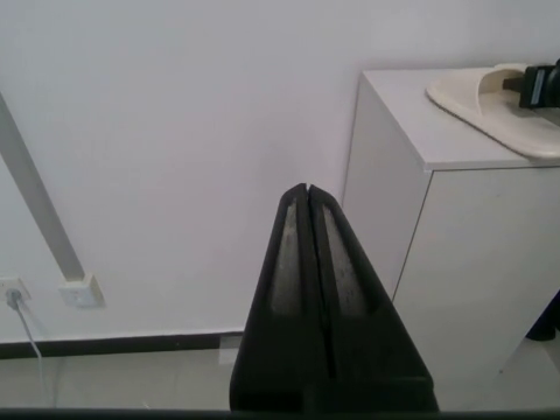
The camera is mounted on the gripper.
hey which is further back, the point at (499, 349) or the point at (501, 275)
The point at (499, 349)

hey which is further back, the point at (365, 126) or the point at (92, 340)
The point at (92, 340)

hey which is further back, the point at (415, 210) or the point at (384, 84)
The point at (384, 84)

